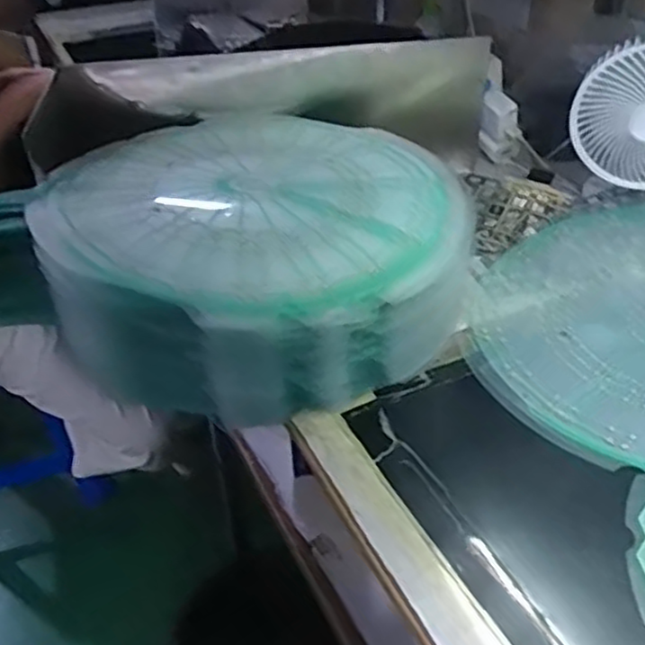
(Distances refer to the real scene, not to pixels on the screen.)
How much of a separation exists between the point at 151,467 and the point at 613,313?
0.851 metres

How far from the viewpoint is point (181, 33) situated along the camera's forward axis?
1.414 meters

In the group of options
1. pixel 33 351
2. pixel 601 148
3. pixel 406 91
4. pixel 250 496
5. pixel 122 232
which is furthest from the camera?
pixel 250 496

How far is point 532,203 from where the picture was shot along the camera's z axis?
0.775 metres

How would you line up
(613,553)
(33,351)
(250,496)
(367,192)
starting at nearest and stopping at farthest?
(613,553) → (367,192) → (33,351) → (250,496)

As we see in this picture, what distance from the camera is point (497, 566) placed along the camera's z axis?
0.453m

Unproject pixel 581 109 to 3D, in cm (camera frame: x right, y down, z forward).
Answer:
(25.5, -21.0, 69.9)

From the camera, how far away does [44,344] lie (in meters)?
1.131

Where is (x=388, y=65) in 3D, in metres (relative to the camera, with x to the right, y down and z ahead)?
(0.074, -0.289, 0.793)

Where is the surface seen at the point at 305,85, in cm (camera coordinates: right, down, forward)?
(-1.9, -26.2, 78.2)

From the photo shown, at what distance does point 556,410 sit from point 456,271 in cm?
13.4

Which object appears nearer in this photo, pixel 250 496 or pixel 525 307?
pixel 525 307

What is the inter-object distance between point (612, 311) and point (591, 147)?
175 millimetres

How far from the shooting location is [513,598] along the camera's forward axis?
1.432 ft

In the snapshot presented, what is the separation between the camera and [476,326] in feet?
2.117

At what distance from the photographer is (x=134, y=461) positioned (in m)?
1.209

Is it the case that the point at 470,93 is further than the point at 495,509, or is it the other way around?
the point at 470,93

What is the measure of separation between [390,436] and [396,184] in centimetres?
23.5

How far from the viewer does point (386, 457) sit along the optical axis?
52.5cm

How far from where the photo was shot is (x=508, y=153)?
887mm

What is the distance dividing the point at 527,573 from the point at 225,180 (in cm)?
40.4

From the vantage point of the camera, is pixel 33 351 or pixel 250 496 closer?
pixel 33 351

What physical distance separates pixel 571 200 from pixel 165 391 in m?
0.484
